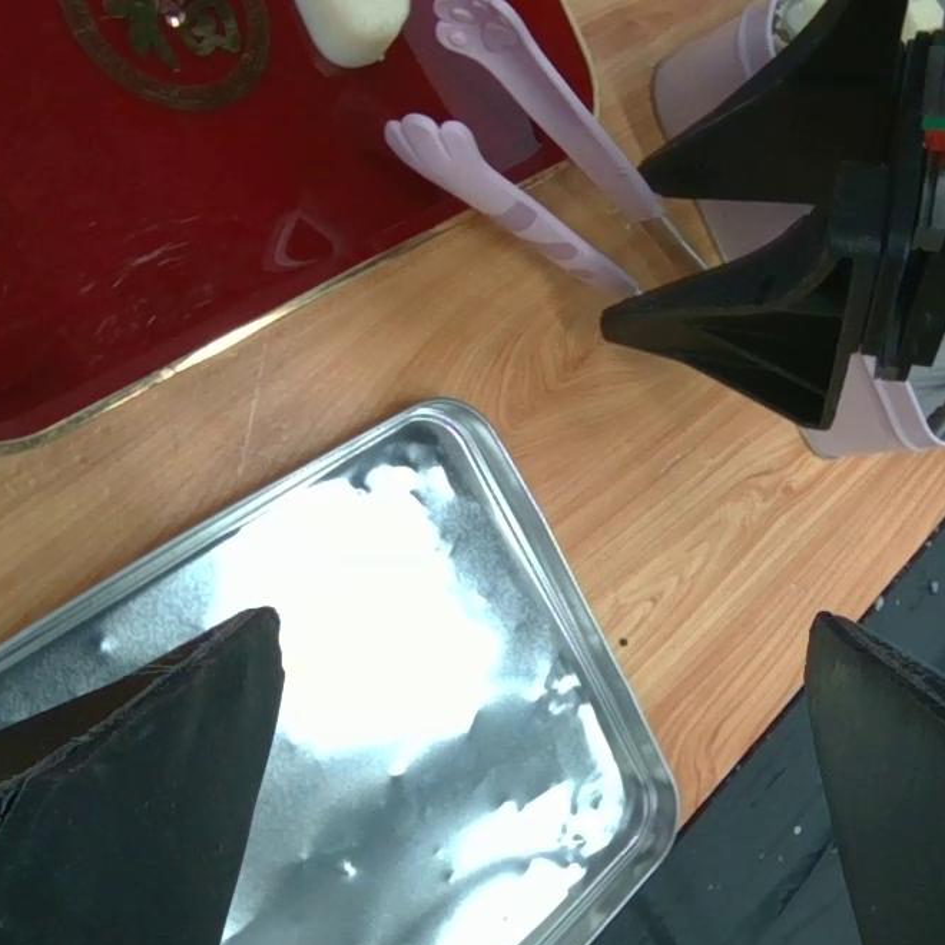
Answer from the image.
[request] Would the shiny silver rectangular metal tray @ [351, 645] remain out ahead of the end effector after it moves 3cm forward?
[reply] yes
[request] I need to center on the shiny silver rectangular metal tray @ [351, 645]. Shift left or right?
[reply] Left, I think.
